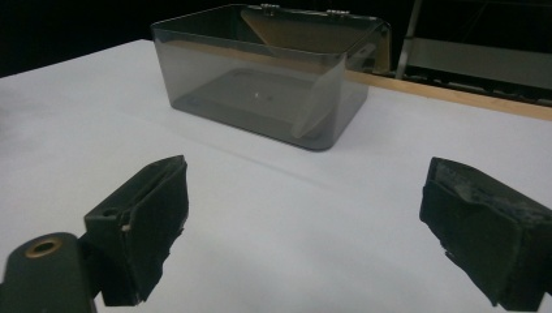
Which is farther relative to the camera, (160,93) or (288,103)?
(160,93)

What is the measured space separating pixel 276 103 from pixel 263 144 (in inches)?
1.82

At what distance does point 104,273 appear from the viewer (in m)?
0.064

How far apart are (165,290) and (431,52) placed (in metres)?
1.732

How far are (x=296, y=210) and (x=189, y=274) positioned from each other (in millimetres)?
90

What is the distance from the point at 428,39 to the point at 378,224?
1.620m

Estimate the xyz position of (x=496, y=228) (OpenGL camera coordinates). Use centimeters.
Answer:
(5.1, -1.7, -6.5)

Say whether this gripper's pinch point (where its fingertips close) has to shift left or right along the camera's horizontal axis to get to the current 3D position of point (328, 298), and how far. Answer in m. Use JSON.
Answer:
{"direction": "right", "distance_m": 0.023}

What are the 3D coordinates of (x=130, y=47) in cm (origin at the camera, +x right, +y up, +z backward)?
(-30.1, 22.5, -58.4)

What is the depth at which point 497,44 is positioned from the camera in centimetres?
139.9

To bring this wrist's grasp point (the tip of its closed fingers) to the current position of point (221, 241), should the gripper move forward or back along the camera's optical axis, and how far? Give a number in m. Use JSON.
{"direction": "forward", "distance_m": 0.090}

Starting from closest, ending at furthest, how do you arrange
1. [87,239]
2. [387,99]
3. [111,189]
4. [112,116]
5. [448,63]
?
[87,239]
[111,189]
[112,116]
[387,99]
[448,63]

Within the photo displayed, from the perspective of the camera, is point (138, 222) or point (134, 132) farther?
point (134, 132)

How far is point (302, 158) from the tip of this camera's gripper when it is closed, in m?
0.167

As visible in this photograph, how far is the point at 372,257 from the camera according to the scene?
0.191m

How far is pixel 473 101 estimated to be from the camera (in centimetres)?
42.4

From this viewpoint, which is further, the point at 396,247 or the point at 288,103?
the point at 288,103

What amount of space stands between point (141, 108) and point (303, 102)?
8.90 inches

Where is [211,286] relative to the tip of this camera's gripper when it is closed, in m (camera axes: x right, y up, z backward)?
(-0.049, -0.075, -0.064)

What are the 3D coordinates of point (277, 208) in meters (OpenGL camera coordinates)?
(0.002, -0.042, -0.227)

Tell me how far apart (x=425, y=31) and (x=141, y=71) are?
154.9cm

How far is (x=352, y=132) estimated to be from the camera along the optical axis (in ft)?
1.034

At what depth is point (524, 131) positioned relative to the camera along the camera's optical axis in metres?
0.317

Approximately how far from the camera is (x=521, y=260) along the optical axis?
0.060 meters

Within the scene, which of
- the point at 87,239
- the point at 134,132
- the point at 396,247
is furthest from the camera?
the point at 134,132

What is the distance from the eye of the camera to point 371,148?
292 mm

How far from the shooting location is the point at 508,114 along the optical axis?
0.349 metres
